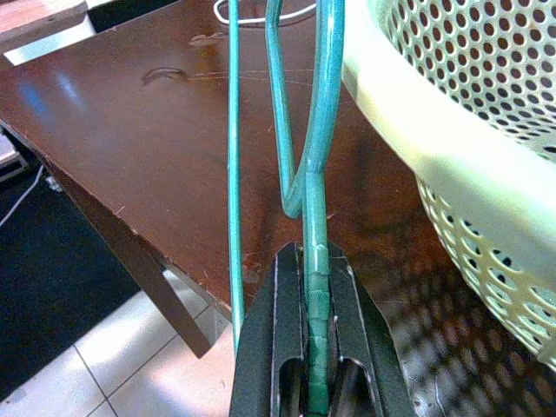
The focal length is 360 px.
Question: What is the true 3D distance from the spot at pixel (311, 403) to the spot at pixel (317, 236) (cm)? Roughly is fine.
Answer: 4 centimetres

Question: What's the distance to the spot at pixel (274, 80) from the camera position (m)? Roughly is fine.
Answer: 0.17 metres

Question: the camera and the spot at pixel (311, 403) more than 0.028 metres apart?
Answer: yes

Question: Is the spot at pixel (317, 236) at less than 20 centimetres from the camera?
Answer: yes

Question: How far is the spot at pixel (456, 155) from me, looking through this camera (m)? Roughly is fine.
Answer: 0.07 metres

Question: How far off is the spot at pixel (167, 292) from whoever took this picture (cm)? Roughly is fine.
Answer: 67 centimetres

